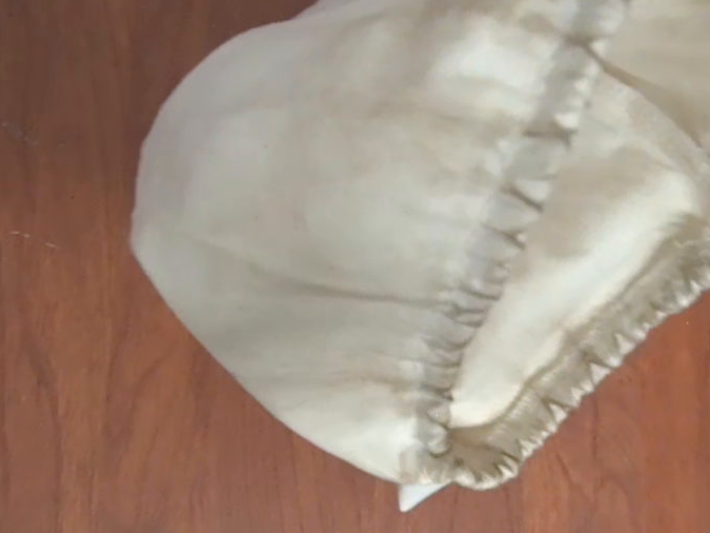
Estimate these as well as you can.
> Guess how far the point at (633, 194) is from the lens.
18.8 cm
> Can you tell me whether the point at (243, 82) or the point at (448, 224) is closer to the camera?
the point at (448, 224)
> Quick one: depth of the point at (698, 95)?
17.8 cm
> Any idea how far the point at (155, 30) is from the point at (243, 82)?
15.3 cm
